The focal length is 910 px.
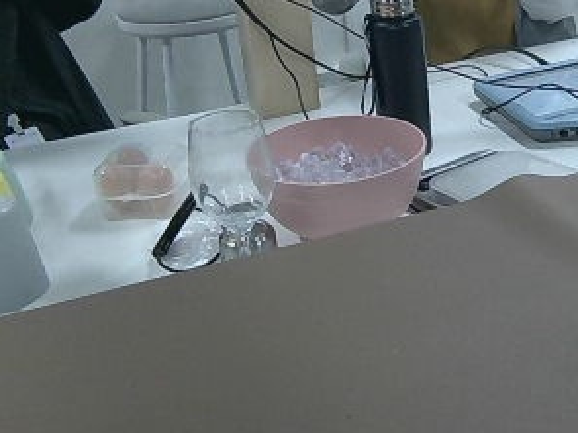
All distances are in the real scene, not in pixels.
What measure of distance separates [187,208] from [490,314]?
426 mm

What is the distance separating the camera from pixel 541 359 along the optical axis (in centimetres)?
59.5

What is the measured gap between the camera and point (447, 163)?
108.2 cm

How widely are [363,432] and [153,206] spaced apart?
0.592m

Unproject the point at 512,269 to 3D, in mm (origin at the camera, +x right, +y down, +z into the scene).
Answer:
(173, 42, 699)

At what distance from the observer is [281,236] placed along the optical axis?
0.998 meters

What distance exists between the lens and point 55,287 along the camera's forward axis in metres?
0.992

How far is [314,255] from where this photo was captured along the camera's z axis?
2.494 feet

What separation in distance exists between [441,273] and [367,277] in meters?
0.058

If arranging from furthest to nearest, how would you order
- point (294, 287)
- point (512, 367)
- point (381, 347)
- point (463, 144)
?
point (463, 144), point (294, 287), point (381, 347), point (512, 367)

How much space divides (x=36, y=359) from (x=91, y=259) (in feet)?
1.188

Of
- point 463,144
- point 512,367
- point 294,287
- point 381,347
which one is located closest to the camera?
point 512,367

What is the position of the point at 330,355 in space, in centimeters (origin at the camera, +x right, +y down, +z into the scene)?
(2.9, 9.5, 63.4)

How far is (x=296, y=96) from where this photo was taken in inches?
53.55

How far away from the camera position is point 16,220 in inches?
31.10

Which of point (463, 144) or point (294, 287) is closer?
point (294, 287)

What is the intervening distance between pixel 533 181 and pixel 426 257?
16.0 cm

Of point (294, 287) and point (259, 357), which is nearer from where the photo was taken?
point (259, 357)

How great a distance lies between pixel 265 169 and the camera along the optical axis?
83.6 cm

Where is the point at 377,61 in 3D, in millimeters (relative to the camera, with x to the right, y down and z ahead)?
(110, -194, 1131)

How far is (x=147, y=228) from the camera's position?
1.087 metres

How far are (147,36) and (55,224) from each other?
3.889ft

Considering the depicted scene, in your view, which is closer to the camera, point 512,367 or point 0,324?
point 512,367
